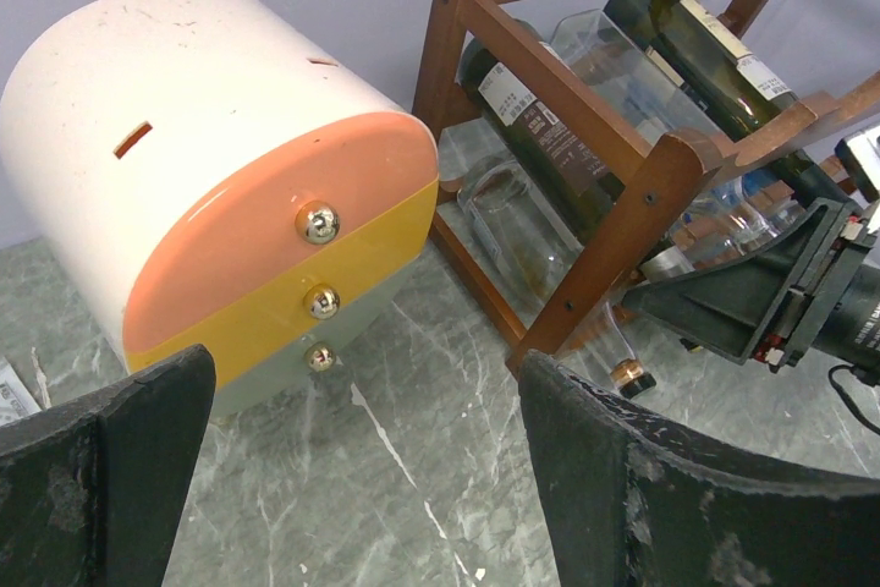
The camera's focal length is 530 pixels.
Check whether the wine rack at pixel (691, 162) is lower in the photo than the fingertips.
No.
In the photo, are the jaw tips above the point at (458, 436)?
Yes.
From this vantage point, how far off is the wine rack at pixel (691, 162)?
Around 25.3 centimetres.
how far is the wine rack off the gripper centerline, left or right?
15.2 centimetres right or so.
